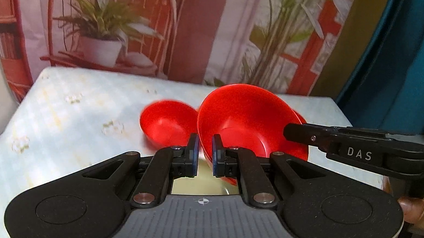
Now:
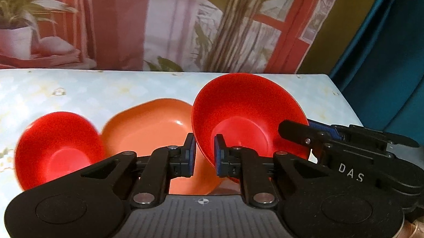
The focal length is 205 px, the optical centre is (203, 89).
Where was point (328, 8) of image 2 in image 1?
[330, 49]
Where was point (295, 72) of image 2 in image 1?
[308, 95]
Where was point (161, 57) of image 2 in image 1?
[216, 78]
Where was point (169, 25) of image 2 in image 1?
[225, 56]
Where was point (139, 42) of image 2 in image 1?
[203, 66]
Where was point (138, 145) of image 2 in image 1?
hidden
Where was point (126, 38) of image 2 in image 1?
[194, 62]
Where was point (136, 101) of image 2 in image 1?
hidden
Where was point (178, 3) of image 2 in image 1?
[234, 43]
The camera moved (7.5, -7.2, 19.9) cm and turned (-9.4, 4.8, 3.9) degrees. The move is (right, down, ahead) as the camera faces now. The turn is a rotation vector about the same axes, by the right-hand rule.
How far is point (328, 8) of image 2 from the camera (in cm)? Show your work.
Match in image 1: (330, 49)
Lens distortion: too large to triangulate
Depth by eye ≈ 39.0 cm
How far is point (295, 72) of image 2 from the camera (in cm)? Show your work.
Match in image 1: (308, 95)
Lens distortion: too large to triangulate
Depth by eye ≈ 52.4 cm
